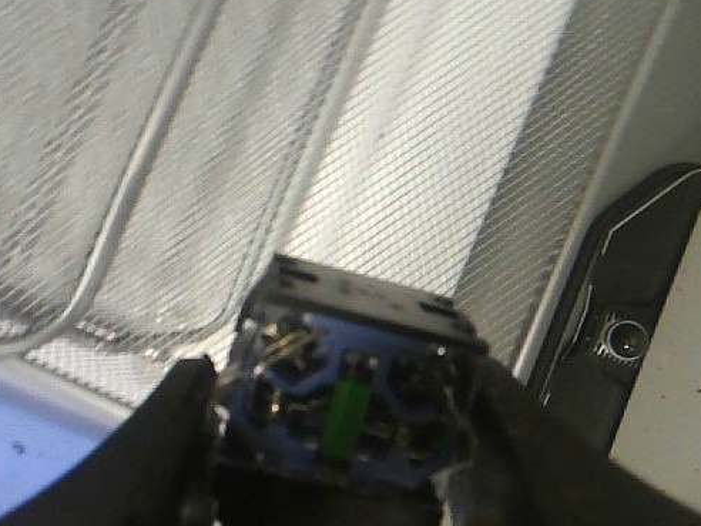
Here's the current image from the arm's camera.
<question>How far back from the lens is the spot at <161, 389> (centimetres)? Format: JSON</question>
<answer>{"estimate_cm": 10.7}</answer>
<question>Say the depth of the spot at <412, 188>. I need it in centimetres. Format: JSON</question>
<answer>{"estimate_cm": 34.9}</answer>
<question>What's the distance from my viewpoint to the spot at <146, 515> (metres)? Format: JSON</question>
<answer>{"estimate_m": 0.078}</answer>
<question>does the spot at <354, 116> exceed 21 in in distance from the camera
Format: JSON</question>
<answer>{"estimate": false}</answer>
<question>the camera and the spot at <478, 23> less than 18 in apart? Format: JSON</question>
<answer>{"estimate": true}</answer>
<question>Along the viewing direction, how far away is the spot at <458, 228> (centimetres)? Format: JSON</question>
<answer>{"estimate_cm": 34.7}</answer>
